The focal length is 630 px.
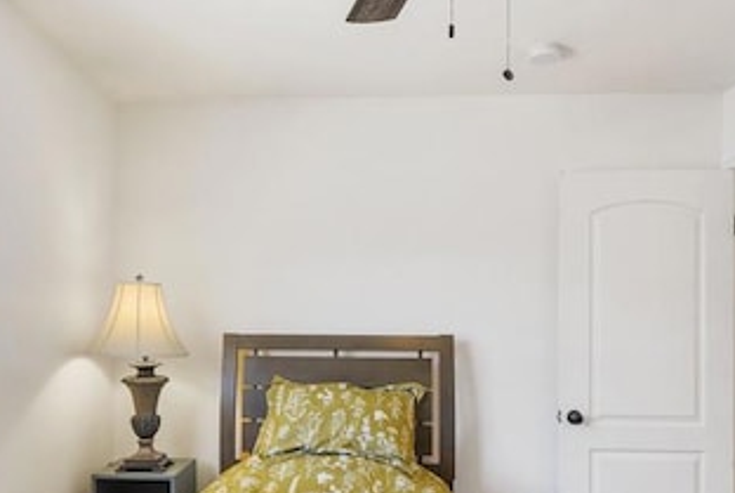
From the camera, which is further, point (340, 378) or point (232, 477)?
point (340, 378)

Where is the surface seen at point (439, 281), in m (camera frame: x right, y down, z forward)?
(0.35, 0.20, 3.14)

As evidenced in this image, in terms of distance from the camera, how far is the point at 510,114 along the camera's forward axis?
3.25 meters

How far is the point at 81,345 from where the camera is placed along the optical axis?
2.76 metres

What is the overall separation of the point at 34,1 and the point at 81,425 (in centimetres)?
171

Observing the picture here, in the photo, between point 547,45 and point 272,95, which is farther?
point 272,95

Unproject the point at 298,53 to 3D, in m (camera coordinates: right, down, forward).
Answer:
(-0.30, -0.79, 2.78)

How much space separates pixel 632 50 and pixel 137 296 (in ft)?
7.81

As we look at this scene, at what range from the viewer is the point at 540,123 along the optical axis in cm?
324

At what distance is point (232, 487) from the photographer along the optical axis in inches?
93.0

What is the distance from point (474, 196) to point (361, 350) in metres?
0.95

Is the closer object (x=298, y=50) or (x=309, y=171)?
(x=298, y=50)

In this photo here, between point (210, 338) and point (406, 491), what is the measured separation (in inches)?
52.2

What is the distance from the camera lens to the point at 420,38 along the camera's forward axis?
2.65 m

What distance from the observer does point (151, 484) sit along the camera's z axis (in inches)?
110

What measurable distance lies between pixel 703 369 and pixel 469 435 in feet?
3.65

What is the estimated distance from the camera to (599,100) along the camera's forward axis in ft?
10.7

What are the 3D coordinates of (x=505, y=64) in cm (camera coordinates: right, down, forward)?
(59, -76, 289)

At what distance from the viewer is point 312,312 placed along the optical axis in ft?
10.3

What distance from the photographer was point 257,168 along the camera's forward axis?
3.25m

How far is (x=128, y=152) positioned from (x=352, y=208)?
3.90 ft
